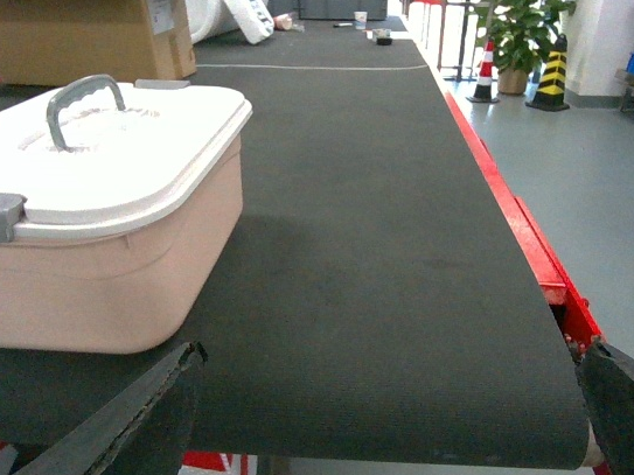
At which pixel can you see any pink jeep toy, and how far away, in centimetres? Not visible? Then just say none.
none
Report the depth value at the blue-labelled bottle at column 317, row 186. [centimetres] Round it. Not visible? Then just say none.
none
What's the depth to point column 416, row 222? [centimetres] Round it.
62 centimeters
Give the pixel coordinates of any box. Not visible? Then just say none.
column 104, row 276
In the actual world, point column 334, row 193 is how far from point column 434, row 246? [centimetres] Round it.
20 centimeters
